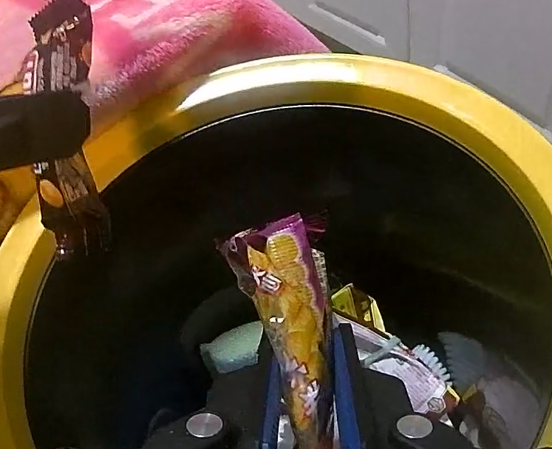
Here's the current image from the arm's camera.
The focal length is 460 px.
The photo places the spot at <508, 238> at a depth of 7.4 inches.
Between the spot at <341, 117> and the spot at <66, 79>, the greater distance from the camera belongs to the spot at <341, 117>.
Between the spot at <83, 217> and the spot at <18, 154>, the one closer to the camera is the spot at <18, 154>.
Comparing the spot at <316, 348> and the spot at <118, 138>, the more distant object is the spot at <118, 138>.
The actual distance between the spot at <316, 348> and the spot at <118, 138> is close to 7.0 inches.
